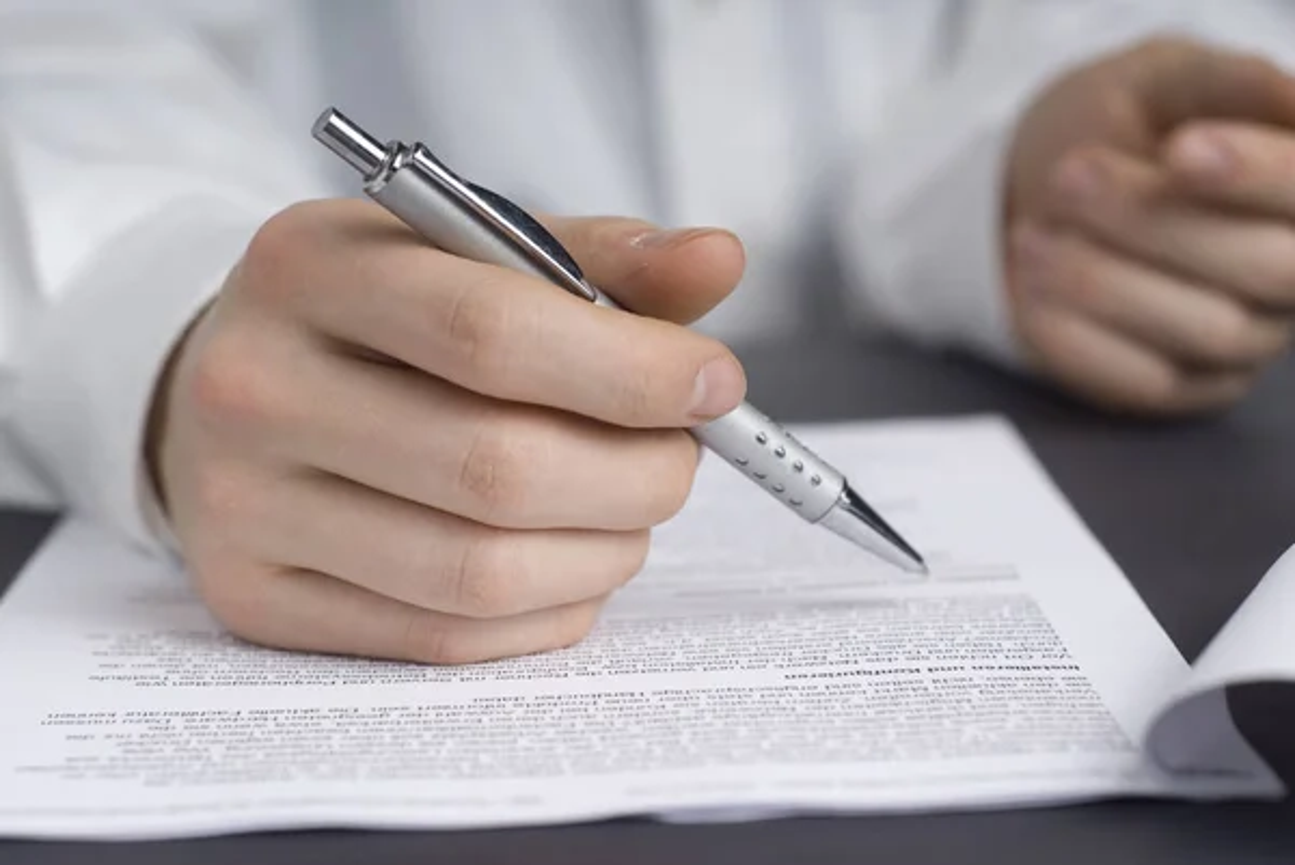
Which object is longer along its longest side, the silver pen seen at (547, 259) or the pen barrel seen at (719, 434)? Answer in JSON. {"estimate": "silver pen"}
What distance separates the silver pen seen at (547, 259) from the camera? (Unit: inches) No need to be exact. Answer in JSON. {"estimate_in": 15}
